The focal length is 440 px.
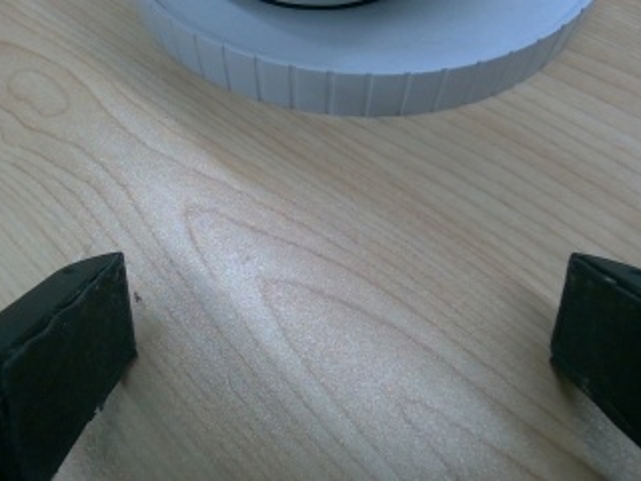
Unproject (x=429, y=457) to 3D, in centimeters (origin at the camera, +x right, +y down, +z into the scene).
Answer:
(2.1, 4.3, 8.6)

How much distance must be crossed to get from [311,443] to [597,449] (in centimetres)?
5.7

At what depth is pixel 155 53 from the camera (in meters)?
0.14

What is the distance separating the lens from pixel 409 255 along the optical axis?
10.6 cm

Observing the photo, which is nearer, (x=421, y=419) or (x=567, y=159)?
(x=421, y=419)

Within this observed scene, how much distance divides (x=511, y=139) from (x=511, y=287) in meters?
0.04

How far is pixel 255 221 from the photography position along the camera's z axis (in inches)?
4.30

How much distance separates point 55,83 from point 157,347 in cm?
9.1

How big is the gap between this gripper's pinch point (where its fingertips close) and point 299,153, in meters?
0.03

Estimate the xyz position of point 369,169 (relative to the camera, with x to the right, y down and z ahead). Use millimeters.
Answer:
(13, -19, 117)

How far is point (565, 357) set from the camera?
8.8 centimetres

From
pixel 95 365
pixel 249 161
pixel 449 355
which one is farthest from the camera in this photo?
pixel 249 161

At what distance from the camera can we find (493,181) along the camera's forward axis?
0.382 feet

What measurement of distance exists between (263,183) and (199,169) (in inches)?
0.71

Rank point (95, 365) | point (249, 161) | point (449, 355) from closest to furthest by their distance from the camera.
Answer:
1. point (95, 365)
2. point (449, 355)
3. point (249, 161)

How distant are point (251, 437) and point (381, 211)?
0.06 m

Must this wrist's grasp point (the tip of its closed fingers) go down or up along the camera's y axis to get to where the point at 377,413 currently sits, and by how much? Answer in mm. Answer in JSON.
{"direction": "down", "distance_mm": 29}

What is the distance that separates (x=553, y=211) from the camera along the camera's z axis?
4.44 inches

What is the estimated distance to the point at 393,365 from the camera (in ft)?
0.31

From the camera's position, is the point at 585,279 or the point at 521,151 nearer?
the point at 585,279

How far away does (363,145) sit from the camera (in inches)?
4.77

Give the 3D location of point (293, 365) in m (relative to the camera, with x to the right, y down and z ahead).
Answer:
(-0.006, 0.027, 0.093)

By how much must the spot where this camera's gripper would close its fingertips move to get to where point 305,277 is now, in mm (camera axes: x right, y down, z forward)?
(-8, 2, -10)

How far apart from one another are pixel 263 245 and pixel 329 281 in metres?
0.02

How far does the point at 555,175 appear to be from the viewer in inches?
4.65

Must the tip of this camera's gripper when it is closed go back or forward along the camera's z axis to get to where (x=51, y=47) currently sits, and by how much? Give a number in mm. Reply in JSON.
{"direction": "forward", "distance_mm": 23}

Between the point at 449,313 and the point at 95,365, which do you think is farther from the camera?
the point at 449,313
